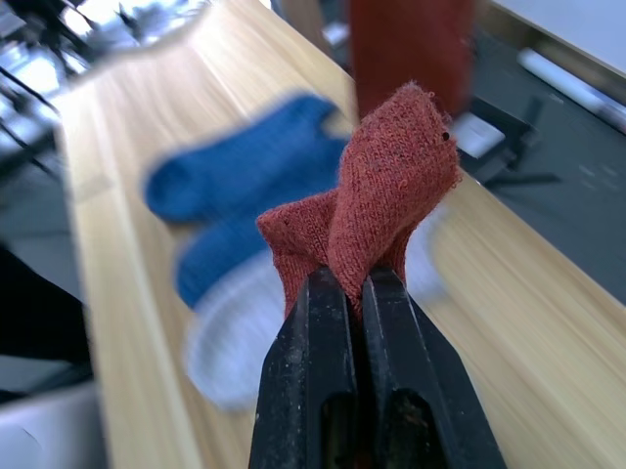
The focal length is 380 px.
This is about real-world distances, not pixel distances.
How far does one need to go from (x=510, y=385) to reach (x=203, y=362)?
171 mm

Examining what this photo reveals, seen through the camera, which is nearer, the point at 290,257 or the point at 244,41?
the point at 290,257

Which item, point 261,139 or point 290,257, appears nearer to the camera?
point 290,257

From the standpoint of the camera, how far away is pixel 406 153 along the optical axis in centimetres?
9.1

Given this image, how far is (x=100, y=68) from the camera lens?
1.619 feet

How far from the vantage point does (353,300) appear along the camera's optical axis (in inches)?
3.22

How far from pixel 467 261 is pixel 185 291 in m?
0.19

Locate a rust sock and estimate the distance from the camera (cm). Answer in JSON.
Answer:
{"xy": [378, 210], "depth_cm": 8.9}

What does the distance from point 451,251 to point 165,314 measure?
0.20 meters

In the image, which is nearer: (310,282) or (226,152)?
(310,282)

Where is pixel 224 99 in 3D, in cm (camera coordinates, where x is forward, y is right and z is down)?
(39.6, -9.3, -13.8)

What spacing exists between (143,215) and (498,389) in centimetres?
28.7

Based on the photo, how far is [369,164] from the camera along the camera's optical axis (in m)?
0.09

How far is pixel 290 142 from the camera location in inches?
13.01

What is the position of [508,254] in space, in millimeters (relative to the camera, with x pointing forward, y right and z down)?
(236, 121, 14)

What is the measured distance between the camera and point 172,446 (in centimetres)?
21.6

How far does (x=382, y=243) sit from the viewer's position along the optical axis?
0.292ft

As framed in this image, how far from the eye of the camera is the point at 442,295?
23.4 centimetres
